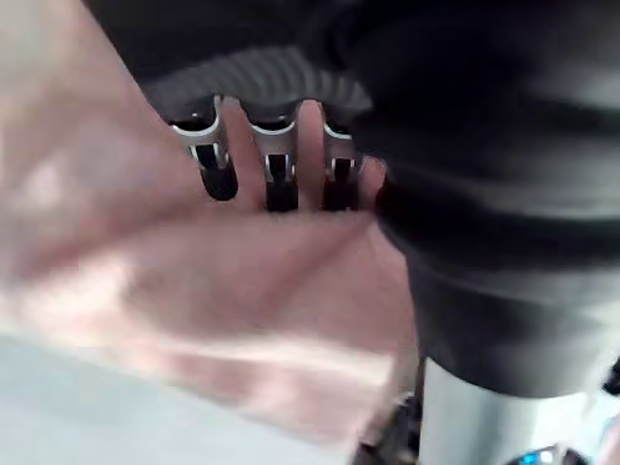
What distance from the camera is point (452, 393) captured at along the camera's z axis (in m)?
0.083

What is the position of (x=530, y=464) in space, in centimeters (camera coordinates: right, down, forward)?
(5.3, 5.6, 8.5)

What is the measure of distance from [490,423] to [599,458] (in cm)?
5.7

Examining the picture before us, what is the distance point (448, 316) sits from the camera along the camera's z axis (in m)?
0.072

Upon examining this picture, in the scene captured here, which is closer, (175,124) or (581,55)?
(581,55)

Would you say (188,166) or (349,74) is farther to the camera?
(188,166)

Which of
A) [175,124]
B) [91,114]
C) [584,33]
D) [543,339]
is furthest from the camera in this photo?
[91,114]

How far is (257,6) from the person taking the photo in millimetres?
65

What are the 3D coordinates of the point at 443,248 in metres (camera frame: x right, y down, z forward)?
(0.020, 0.002, 0.056)

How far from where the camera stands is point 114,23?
75 millimetres

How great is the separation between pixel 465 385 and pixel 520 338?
0.019 m

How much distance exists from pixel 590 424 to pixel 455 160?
11.0 centimetres

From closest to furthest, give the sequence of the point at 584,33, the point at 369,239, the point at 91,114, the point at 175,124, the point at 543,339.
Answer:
the point at 584,33, the point at 543,339, the point at 175,124, the point at 369,239, the point at 91,114

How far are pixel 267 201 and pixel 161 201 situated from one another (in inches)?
1.87

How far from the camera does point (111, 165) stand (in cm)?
17.3

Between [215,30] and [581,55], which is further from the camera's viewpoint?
[215,30]

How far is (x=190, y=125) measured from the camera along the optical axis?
0.404ft

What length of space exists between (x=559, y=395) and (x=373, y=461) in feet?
0.251

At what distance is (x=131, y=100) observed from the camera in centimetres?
18.2

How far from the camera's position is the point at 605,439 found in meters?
0.108

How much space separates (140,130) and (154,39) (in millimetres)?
108

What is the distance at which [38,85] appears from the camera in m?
0.192

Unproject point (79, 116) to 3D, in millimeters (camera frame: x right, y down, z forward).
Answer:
(-107, -54, 186)
